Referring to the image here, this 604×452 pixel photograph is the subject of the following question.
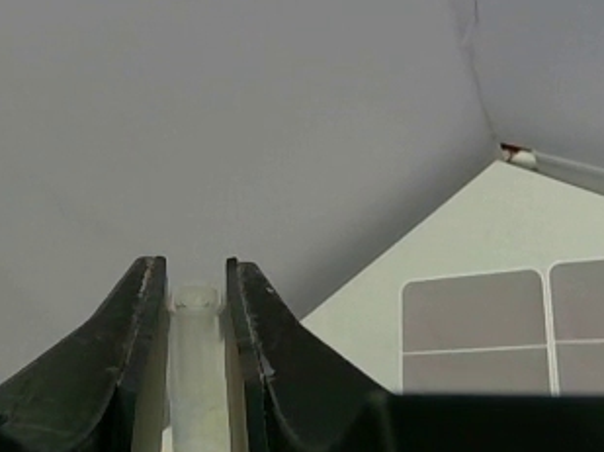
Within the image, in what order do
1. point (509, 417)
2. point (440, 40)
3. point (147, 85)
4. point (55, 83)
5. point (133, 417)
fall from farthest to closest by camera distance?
point (440, 40), point (147, 85), point (55, 83), point (133, 417), point (509, 417)

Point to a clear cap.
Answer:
[196, 392]

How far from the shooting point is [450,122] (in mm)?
845

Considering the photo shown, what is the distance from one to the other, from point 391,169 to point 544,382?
1.152 ft

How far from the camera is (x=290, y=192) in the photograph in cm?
76.0

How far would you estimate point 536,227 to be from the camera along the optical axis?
2.484 feet

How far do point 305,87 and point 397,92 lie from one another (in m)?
0.111

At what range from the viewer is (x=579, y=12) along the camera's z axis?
671mm

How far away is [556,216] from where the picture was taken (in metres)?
0.759

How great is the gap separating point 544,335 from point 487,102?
0.381m

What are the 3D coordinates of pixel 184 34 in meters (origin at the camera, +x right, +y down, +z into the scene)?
(-0.100, -0.164, 0.644)

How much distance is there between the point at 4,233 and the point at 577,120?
1.772 feet

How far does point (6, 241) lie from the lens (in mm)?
620

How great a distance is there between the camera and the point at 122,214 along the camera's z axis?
669mm

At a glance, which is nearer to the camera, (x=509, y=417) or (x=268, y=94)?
(x=509, y=417)

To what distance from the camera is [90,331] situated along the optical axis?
10.1 centimetres

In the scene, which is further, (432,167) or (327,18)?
(432,167)

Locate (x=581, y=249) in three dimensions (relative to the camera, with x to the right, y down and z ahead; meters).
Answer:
(0.241, 0.019, 0.714)
